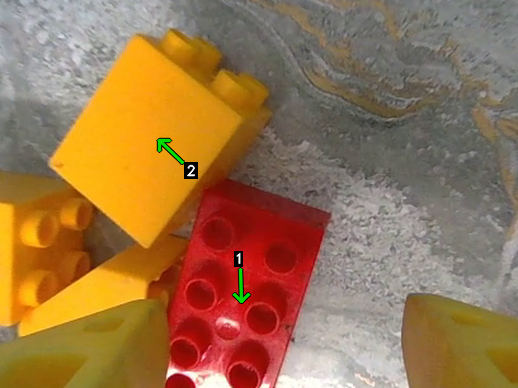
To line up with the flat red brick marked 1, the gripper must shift left.
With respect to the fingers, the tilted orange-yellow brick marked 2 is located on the left.
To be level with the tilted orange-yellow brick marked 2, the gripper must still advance 3.0 cm.
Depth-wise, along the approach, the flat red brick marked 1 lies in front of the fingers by 2.2 cm.
